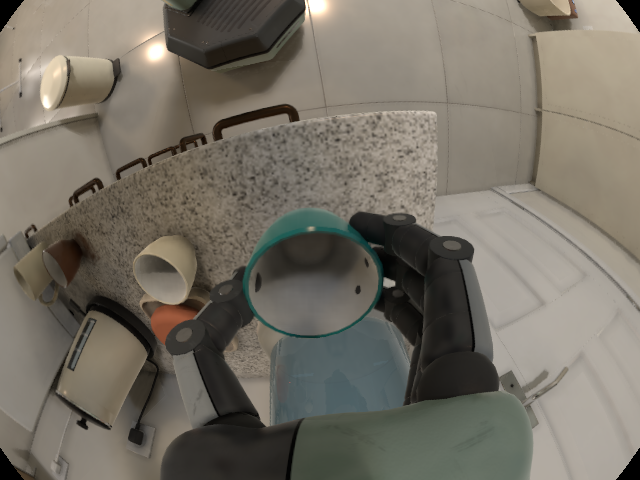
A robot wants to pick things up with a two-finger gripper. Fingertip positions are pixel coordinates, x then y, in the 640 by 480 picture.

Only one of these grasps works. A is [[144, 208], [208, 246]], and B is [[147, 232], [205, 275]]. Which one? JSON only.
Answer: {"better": "B", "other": "slips"}

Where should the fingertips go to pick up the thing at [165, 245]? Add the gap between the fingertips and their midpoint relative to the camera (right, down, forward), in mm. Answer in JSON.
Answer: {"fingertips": [[141, 240], [200, 286]], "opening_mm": 90, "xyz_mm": [-173, 28, 226]}

